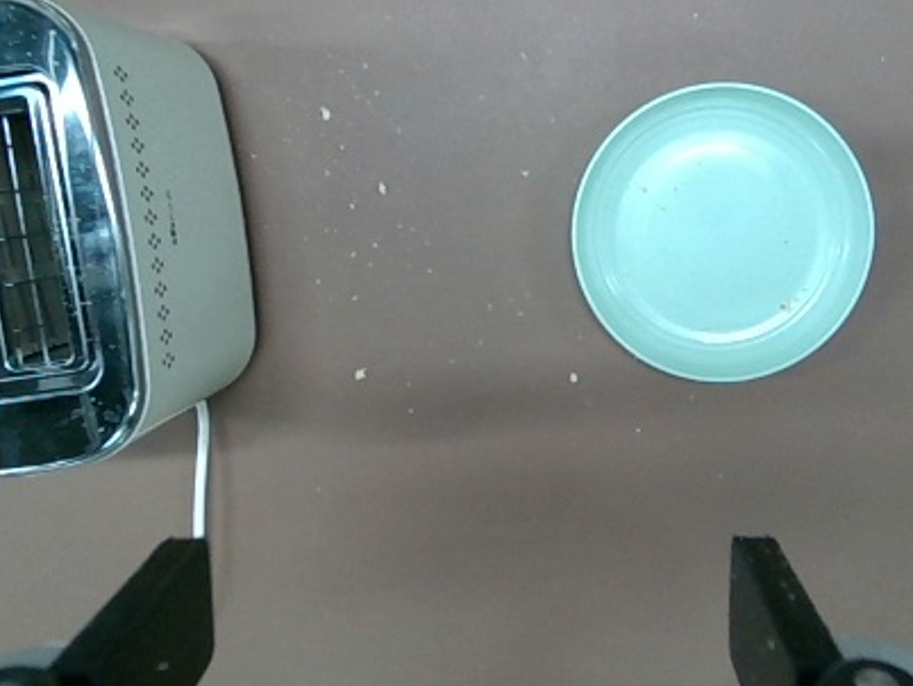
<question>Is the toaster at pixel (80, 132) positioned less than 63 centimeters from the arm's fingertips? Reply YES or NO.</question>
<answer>YES</answer>
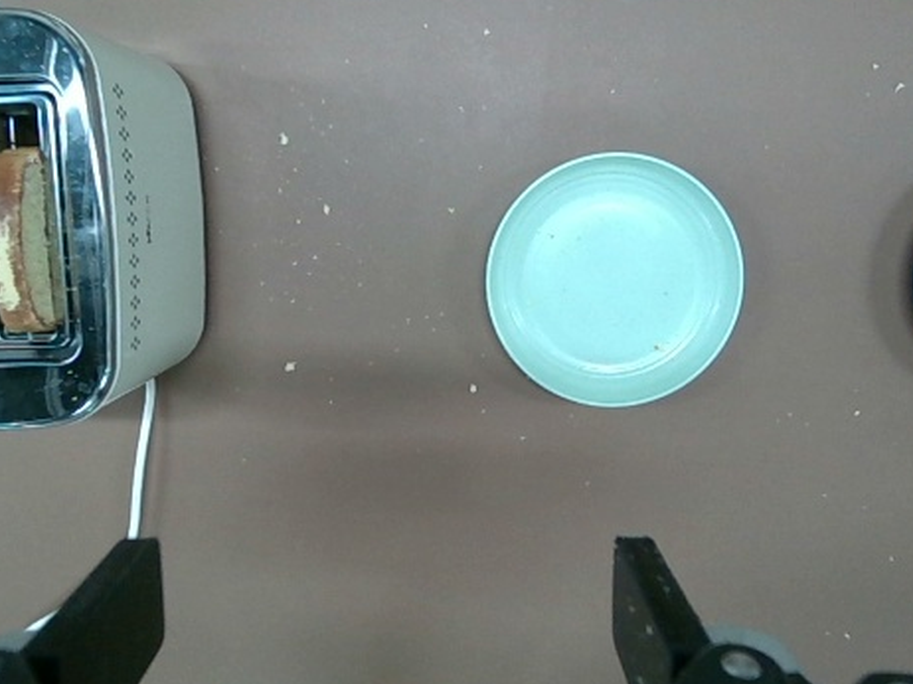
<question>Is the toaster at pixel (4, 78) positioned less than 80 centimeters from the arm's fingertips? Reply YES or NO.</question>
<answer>YES</answer>
